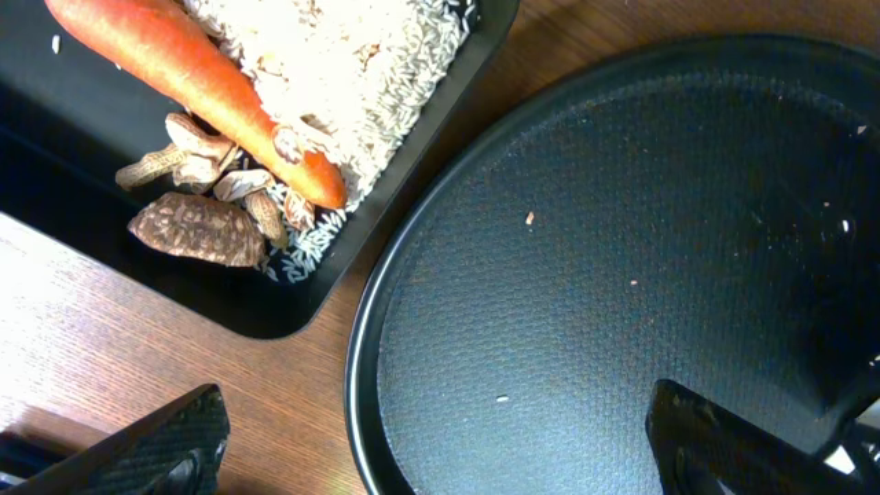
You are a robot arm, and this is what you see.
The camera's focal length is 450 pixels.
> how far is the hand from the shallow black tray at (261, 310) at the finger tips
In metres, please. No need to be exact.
0.14 m.
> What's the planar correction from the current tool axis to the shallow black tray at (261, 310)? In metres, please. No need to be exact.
0.08 m left, 0.04 m down.
